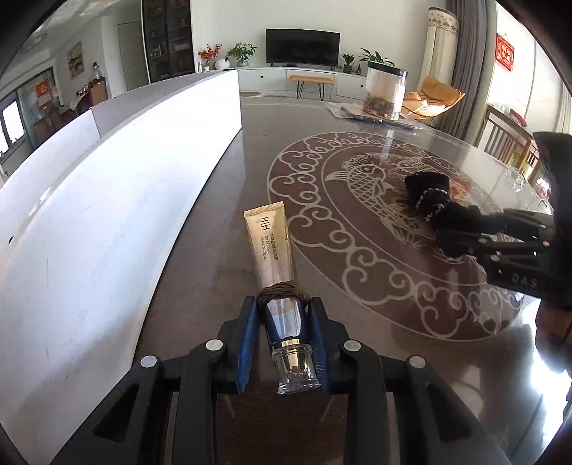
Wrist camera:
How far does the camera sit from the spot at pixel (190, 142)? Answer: 6 inches
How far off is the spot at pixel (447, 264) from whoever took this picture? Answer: 6 inches
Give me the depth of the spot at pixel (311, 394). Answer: 4 inches
